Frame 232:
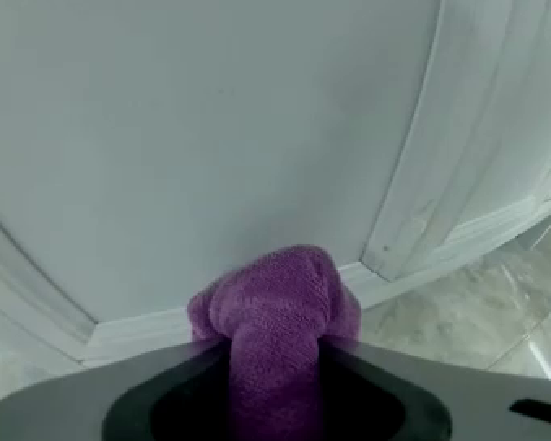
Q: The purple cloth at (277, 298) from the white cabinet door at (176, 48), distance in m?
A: 0.085 meters
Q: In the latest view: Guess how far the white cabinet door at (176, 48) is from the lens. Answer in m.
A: 0.058 meters
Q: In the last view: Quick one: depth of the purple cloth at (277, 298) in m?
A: 0.083 meters
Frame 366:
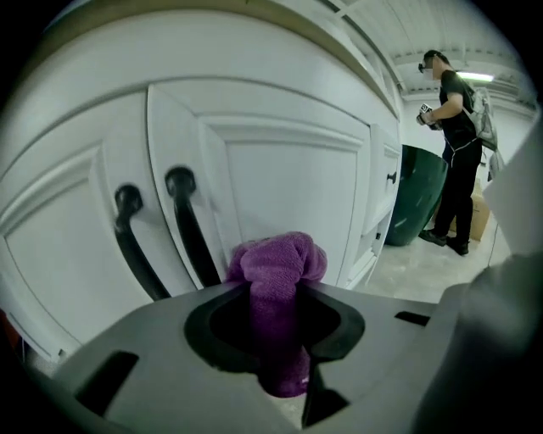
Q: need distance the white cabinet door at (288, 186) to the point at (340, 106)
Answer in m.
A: 0.134 meters
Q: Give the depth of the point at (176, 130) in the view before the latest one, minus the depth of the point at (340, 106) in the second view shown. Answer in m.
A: -0.045 meters
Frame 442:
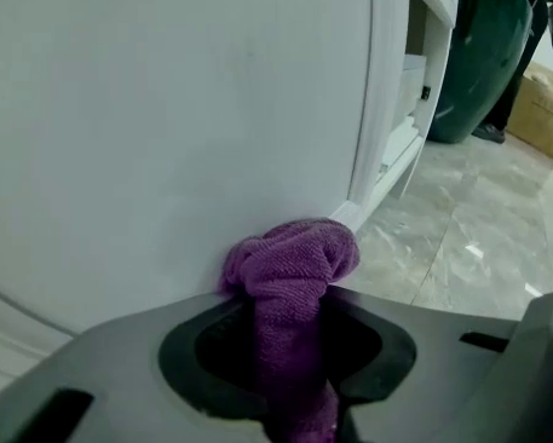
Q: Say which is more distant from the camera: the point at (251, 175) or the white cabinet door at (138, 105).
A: the point at (251, 175)
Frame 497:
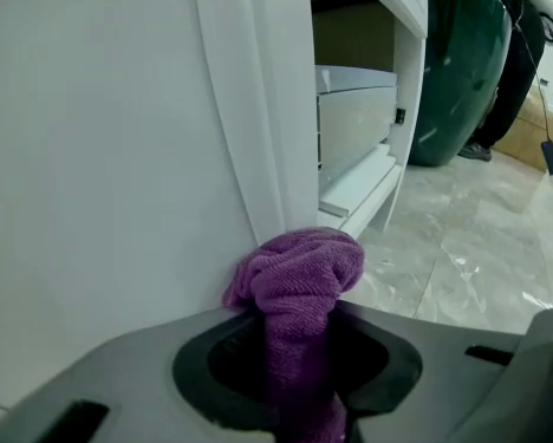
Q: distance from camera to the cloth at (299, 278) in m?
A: 0.082 meters
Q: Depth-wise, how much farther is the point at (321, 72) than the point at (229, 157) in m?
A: 0.037 meters
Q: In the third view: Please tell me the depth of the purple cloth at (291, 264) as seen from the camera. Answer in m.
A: 0.086 meters
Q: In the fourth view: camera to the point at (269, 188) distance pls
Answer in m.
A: 0.088 meters
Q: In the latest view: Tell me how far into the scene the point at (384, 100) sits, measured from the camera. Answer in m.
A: 0.194 meters
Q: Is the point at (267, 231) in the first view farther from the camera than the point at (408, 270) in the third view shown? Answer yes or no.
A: no
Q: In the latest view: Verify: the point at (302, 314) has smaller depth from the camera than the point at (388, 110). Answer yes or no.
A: yes
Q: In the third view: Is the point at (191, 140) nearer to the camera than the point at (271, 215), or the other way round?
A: the point at (191, 140)
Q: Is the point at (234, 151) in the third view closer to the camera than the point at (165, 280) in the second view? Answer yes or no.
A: yes
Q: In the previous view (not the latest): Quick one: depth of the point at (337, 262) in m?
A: 0.100 meters
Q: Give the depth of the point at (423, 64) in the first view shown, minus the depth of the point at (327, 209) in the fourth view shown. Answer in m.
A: -0.132 meters
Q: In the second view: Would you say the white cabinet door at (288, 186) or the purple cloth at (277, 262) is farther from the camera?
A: the white cabinet door
